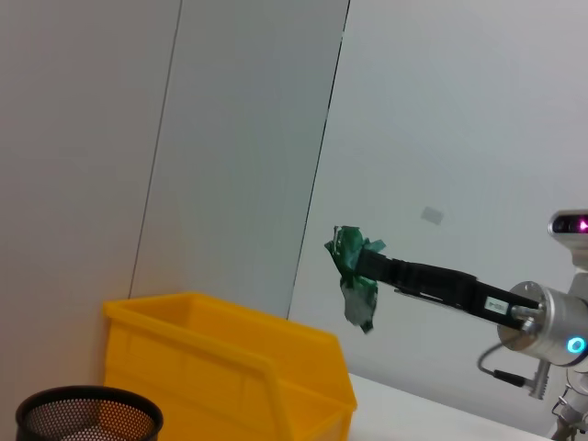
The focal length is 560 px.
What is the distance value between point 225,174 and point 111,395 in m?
0.35

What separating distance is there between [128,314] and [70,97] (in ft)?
0.64

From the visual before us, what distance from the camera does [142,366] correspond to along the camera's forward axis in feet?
1.65

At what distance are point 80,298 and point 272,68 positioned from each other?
38.4 centimetres

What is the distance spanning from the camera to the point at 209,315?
2.025 ft

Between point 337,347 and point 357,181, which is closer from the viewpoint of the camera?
point 337,347

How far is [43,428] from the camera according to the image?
13.66 inches

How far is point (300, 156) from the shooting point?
84.9cm

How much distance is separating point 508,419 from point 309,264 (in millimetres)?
366

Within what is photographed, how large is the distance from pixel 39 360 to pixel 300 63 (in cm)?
51.9

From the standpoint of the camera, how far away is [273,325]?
1.915ft

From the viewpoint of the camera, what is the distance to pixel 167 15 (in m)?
0.53

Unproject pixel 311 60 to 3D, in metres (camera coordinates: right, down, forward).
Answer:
(0.035, -0.238, 0.819)

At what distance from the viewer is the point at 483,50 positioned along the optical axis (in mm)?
820

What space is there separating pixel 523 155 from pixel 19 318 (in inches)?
26.40

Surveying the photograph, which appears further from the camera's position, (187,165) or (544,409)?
(544,409)

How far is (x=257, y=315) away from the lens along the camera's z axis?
0.60 meters

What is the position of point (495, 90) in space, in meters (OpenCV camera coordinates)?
(0.299, -0.192, 0.813)

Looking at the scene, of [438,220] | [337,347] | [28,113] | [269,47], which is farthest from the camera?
[438,220]

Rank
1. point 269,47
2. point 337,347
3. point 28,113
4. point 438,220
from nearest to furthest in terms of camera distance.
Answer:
point 28,113, point 337,347, point 269,47, point 438,220

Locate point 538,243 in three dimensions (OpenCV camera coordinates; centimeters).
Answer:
(35.1, 2.9, 78.9)

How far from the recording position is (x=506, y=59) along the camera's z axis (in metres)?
0.81

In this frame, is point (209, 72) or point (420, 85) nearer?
point (209, 72)
